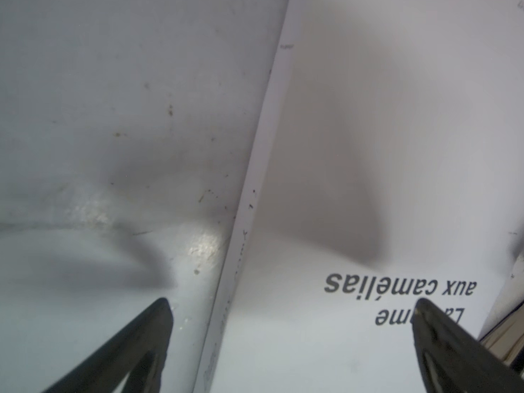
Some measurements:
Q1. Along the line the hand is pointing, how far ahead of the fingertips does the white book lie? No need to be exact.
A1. 4 cm

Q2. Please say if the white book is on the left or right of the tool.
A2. Right

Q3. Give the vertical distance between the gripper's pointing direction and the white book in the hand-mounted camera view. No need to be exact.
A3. Up: 8 cm

